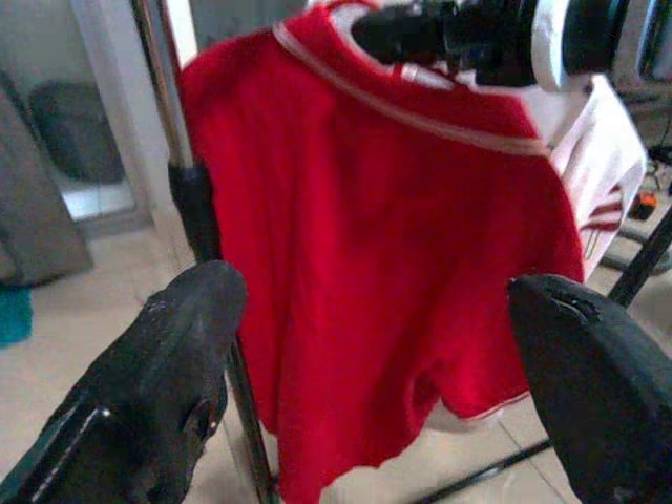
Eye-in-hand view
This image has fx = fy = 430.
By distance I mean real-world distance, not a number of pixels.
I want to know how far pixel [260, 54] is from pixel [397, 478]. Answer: roughly 807mm
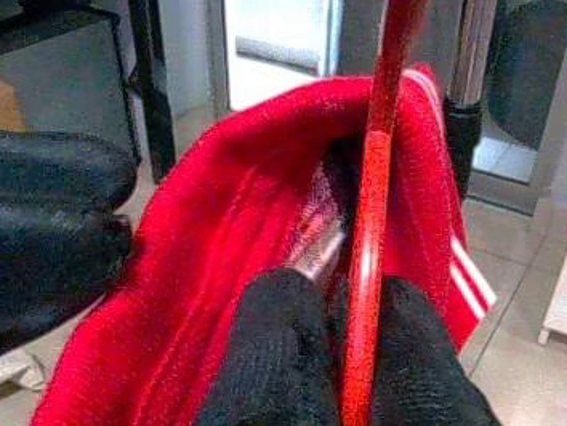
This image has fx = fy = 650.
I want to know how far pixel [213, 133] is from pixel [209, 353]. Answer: roughly 42mm
